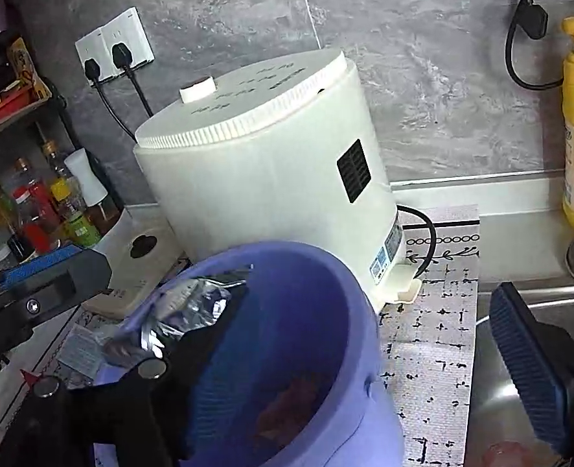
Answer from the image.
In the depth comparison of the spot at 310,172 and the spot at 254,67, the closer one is the spot at 310,172.
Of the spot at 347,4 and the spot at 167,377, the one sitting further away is the spot at 347,4.
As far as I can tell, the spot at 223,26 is 0.460m from the camera.
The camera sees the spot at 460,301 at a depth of 0.378m.
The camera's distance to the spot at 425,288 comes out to 0.409m.
